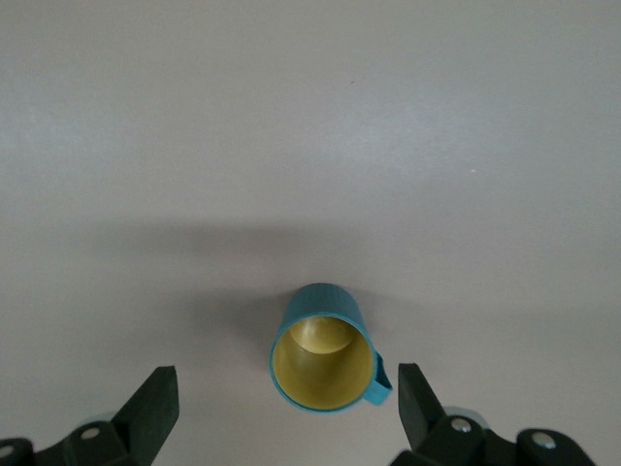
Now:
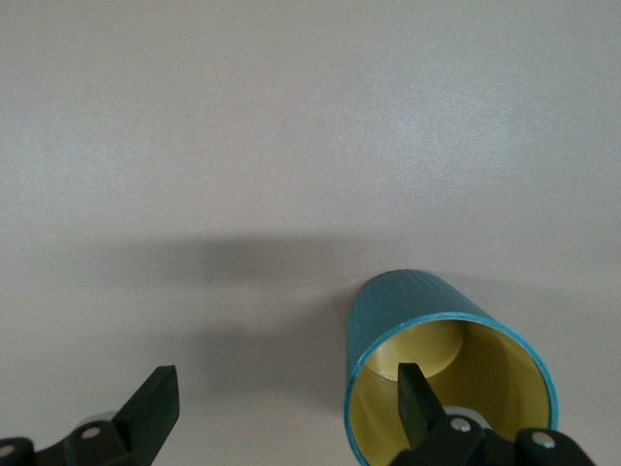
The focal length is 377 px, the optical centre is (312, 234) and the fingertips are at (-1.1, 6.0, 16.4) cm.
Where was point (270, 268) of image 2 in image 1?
[236, 254]
